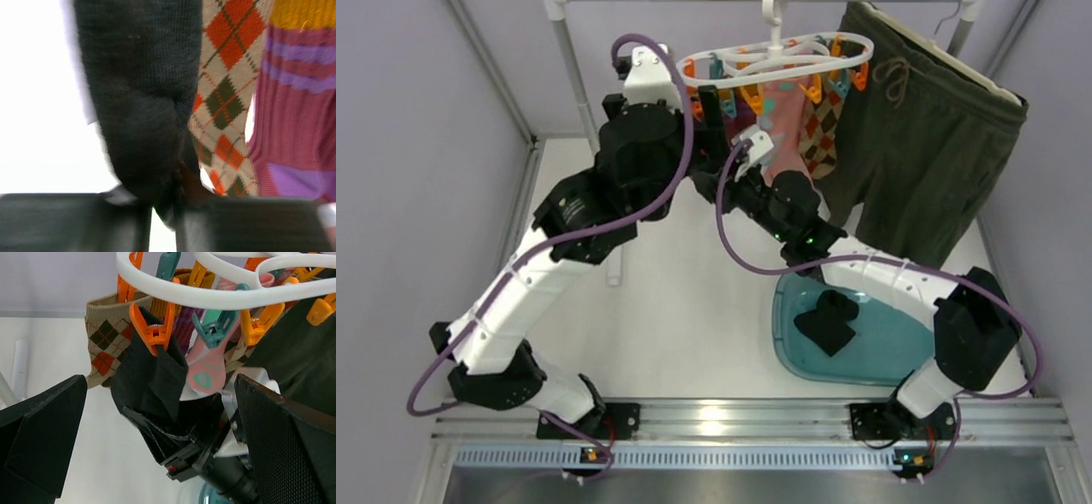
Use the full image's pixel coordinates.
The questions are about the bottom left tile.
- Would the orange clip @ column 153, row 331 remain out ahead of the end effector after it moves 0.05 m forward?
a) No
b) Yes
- b
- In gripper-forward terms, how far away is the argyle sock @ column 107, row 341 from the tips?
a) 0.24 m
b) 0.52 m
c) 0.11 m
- c
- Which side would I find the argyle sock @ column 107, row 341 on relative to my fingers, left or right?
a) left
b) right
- a
